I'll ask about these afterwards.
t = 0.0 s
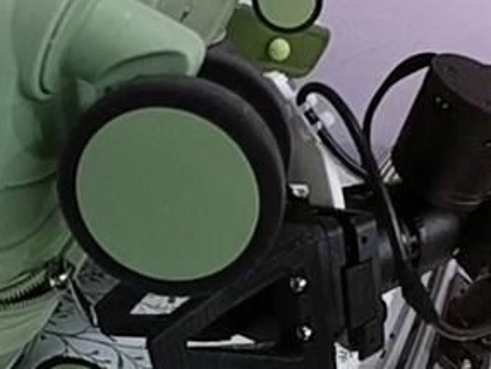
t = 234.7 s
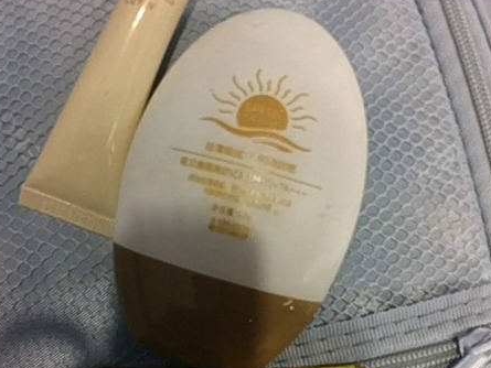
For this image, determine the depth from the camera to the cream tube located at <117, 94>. 9.1 cm.
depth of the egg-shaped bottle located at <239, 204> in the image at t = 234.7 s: 8.4 cm.
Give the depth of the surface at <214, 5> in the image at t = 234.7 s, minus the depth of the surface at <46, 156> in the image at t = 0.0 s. -5.2 cm.
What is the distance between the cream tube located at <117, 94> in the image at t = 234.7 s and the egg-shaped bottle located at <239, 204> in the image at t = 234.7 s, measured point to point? 4.3 cm.
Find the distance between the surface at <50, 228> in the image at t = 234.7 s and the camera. 9.3 cm.
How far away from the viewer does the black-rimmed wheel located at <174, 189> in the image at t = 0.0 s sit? 13.5 cm.
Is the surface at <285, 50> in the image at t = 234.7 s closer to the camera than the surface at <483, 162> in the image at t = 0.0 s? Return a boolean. True
